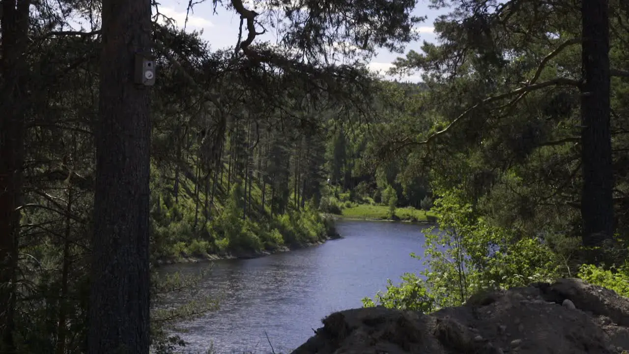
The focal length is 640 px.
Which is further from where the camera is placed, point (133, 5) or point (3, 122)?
point (3, 122)

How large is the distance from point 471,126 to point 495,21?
192 cm

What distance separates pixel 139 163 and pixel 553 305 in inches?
136

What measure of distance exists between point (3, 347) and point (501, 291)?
15.6 feet

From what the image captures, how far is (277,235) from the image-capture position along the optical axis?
153ft

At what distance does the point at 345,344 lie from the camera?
464cm

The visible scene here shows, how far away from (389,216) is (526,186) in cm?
5654

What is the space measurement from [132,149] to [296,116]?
2653mm

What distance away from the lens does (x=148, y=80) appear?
205 inches

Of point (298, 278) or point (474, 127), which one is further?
point (298, 278)

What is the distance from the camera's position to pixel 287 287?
2805cm

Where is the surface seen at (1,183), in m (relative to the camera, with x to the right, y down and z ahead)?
(-3.66, 0.08, 7.50)

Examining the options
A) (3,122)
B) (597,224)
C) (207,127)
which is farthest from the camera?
(597,224)

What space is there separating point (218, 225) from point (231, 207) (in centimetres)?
390

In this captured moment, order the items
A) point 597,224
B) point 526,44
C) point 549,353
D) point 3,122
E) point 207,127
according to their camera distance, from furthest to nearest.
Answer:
point 526,44
point 597,224
point 3,122
point 207,127
point 549,353

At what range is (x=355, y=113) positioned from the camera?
296 inches

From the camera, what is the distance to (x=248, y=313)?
23.1 metres

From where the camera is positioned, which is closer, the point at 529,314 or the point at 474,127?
the point at 529,314

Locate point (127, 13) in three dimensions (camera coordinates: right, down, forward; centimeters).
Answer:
(-153, -134, 525)

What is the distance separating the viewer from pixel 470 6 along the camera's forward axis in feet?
32.4

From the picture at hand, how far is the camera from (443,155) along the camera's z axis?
11.6 m

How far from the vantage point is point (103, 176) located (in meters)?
5.20

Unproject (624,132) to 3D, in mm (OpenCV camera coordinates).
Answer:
(5839, -837, 12078)
